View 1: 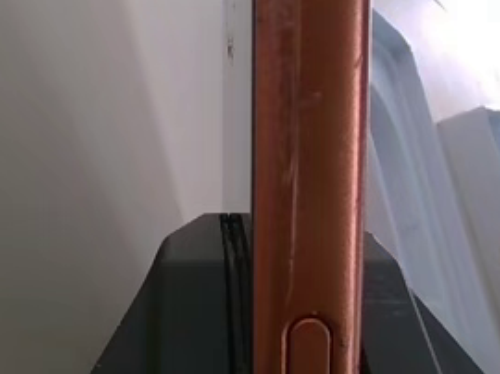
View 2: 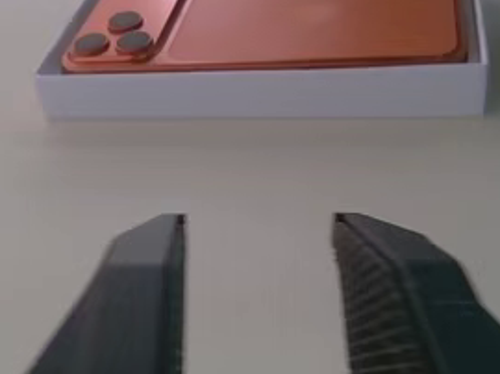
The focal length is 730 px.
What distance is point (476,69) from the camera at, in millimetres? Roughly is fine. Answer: 259 millimetres.
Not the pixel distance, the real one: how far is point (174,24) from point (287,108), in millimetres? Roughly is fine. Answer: Roughly 65 millimetres.
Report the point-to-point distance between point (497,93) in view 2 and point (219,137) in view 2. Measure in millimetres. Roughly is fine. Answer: Approximately 105 millimetres.
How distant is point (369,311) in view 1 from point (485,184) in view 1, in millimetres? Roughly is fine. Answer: Looks like 384 millimetres.
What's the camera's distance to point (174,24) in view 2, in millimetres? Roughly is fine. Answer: 307 millimetres, roughly.
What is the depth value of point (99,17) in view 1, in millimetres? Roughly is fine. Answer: Roughly 156 millimetres from the viewpoint.
